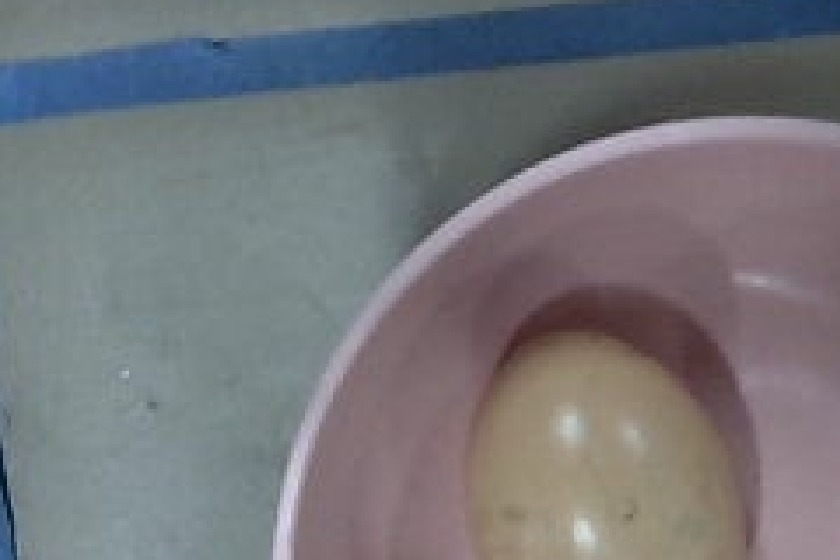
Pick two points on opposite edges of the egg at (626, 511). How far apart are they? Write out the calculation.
Real span ≈ 4.2 cm
Edge pixels: (470, 511), (743, 511)
Span in the image = 743 − 470 = 273 px
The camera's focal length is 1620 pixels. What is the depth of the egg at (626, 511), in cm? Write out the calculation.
Distance = focal length × real span / span in the image = 1620 × 4.2 / 273 = 24.9 cm
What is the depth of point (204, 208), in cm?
28.2
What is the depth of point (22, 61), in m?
0.28
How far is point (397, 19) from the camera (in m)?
0.28
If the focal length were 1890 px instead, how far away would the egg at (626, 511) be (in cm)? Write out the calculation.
Distance = focal length × real span / span in the image = 1890 × 4.2 / 273 = 29.1 cm
